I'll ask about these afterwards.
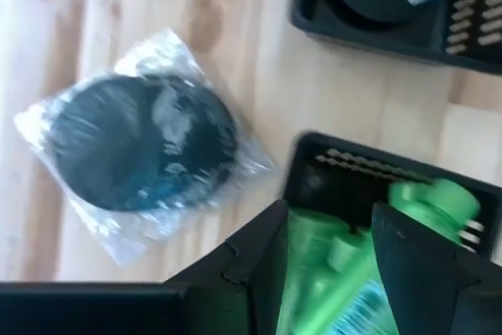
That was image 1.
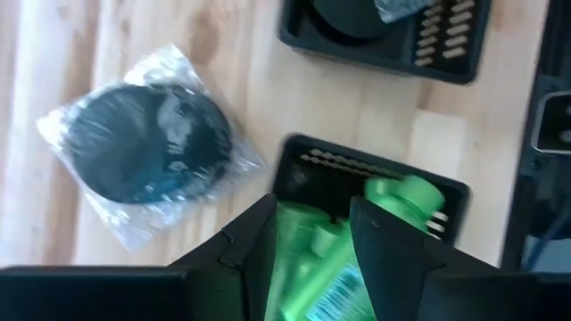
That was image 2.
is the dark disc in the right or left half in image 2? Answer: left
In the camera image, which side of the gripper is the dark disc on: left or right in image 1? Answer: left
